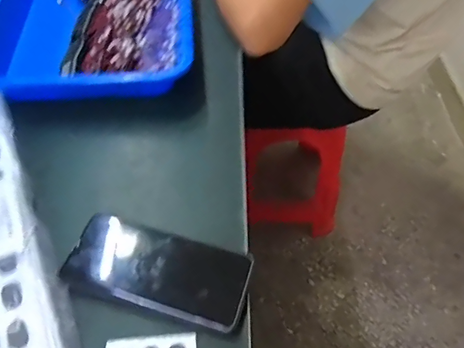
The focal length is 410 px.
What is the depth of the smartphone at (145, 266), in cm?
37.5
